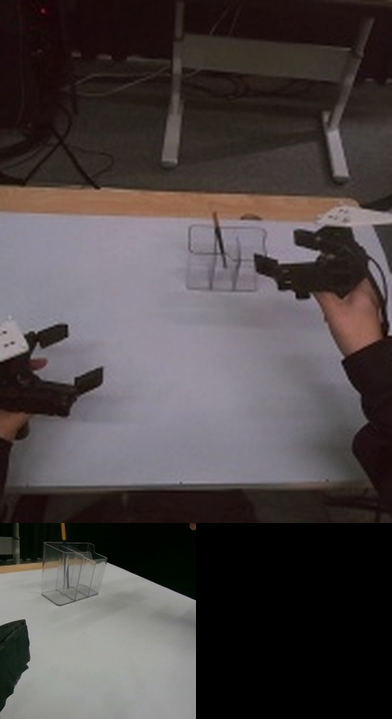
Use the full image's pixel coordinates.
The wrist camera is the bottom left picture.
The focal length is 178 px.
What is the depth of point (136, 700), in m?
0.205
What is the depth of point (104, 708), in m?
0.187
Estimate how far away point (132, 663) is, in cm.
25.4
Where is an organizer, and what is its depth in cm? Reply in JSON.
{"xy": [71, 572], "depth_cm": 31.8}
